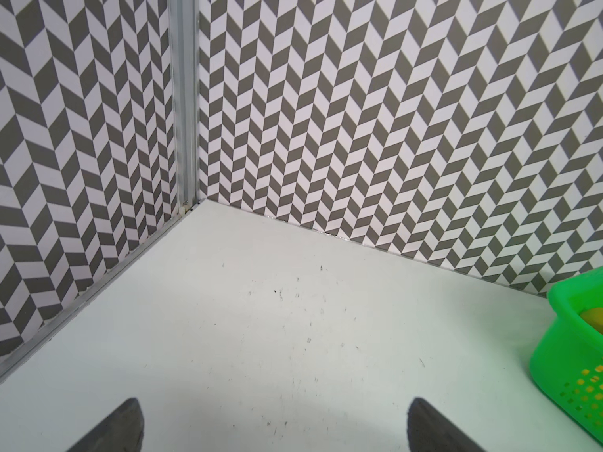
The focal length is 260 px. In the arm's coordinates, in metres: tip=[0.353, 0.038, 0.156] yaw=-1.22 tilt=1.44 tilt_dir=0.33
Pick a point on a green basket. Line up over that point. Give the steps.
Green basket: at (574, 365)
Where the gripper would land: below the picture
Gap right in the picture ≈ 0.331 m
Gap up in the picture ≈ 0.113 m
Picture right, in the arm's axes = (cos(yaw), sin(yaw)) = (cos(-1.22), sin(-1.22)) = (0.344, -0.939)
Picture up, in the arm's axes = (-sin(yaw), cos(yaw)) = (0.939, 0.344)
Move = gap right × picture right + gap up × picture up = 0.331 × (0.344, -0.939) + 0.113 × (0.939, 0.344) = (0.220, -0.272) m
Goal = tip + move = (0.353, 0.038) + (0.220, -0.272) = (0.573, -0.234) m
Length of the move = √(0.220² + (-0.272)²) = 0.350 m
Already lined up (within 0.02 m)? 0.350 ≥ 0.02, so no
